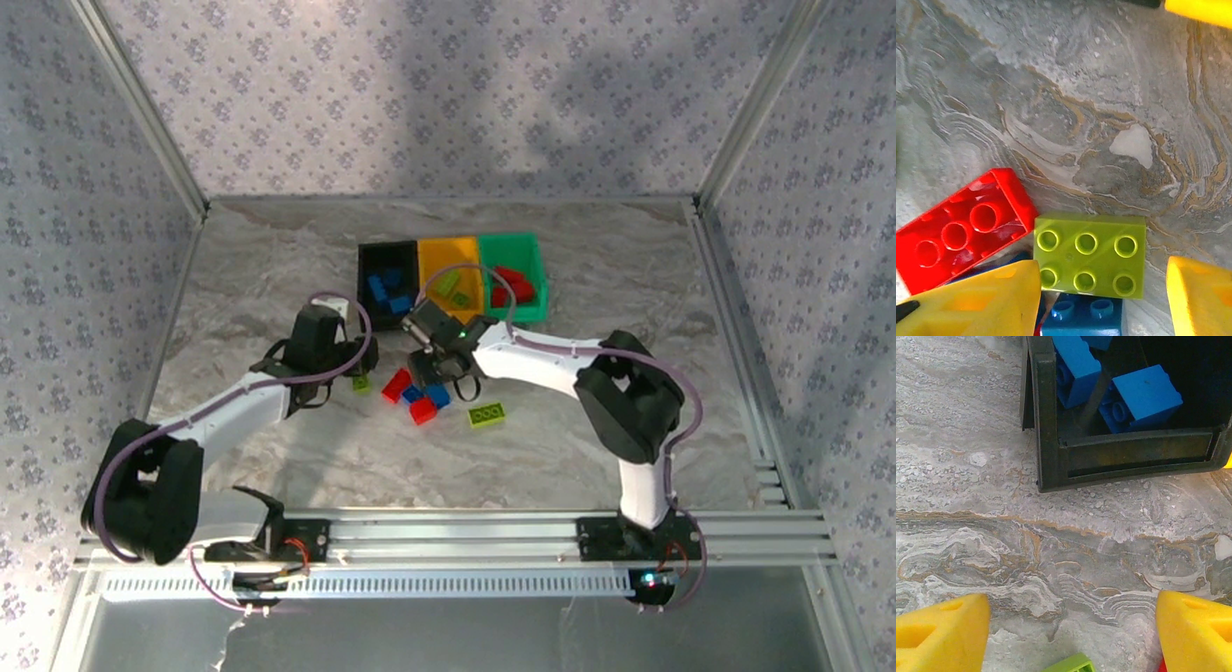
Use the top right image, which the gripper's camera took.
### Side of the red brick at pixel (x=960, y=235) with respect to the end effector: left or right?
left

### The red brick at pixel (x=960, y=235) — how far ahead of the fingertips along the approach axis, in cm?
2.8

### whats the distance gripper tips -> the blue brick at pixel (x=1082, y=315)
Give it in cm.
3.0

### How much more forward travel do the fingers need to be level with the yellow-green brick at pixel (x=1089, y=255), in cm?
1.8

